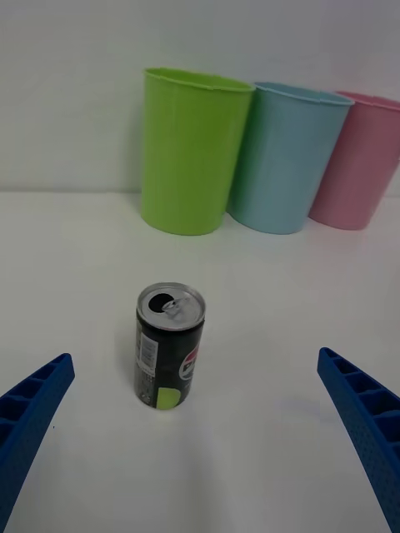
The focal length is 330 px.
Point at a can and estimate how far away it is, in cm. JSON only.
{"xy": [168, 326], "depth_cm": 23.3}
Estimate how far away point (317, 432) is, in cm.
28.3
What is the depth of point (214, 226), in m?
0.560
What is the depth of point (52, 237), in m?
0.483
